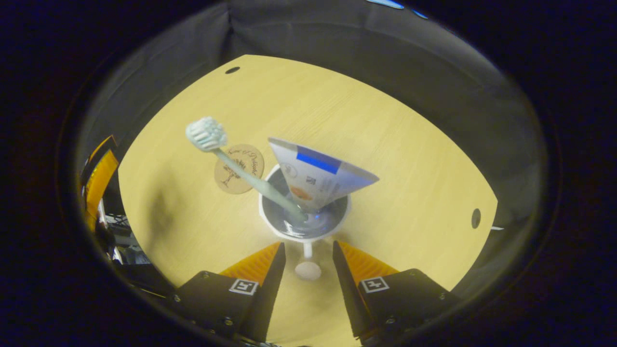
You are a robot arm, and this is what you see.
Operator: What is the depth value of the bench @ (409, 159)? Answer in a sentence.
Robot: The bench @ (409, 159) lies at roughly 25.3 centimeters from the camera.
Operator: How far do you reckon the surface at (424, 139) is from the coaster @ (231, 180)? Tell me briefly.
Robot: Straight-line distance, the surface at (424, 139) to the coaster @ (231, 180): 40.8 centimeters.
Operator: Find the distance between the coaster @ (231, 180) and the camera. Answer in a sentence.
Robot: The range from the camera to the coaster @ (231, 180) is 23.9 centimeters.
Operator: Find out if the surface at (437, 151) is farther than 10 centimeters from the camera
Answer yes or no.
Robot: yes
